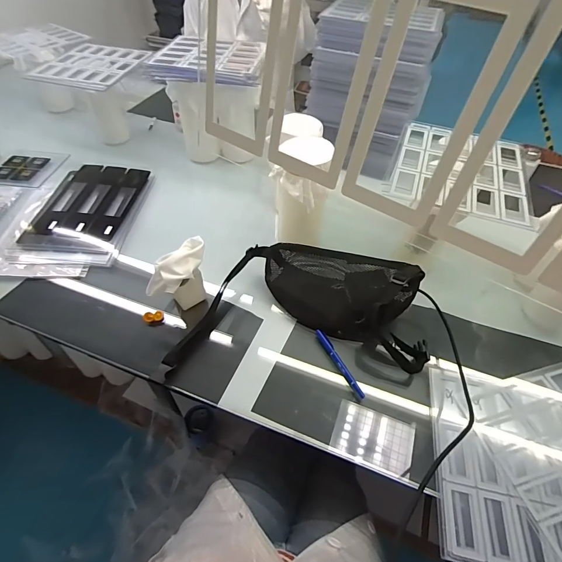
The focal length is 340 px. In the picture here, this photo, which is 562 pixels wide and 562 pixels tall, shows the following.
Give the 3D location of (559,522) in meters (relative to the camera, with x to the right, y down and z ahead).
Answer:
(0.376, 0.325, 0.462)

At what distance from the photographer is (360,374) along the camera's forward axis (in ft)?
2.245

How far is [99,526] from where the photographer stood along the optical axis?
1.097 metres

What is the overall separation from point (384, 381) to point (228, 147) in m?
0.800

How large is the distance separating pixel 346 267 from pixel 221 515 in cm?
46.0

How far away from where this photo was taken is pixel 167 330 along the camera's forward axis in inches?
29.84

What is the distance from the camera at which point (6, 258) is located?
78.5 cm

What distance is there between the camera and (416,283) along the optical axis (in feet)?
2.019

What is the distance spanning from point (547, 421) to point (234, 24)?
1508mm

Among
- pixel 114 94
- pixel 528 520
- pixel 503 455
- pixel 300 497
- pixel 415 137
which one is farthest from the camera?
pixel 114 94

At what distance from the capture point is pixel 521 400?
0.570 metres

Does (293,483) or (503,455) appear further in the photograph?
(293,483)

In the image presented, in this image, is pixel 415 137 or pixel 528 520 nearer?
pixel 528 520

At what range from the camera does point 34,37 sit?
1.039 metres

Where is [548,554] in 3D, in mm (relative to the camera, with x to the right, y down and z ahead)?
(344, 352, 441)

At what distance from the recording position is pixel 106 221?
2.817ft

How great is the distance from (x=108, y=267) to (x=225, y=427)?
0.600 meters

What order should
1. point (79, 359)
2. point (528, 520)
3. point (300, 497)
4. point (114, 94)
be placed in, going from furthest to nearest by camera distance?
point (79, 359)
point (114, 94)
point (300, 497)
point (528, 520)

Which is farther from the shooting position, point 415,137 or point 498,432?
point 415,137

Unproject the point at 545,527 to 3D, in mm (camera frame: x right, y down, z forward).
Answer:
(355, 330, 459)

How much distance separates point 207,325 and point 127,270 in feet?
0.912

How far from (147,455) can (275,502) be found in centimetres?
55.2

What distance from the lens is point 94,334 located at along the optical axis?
0.711 metres
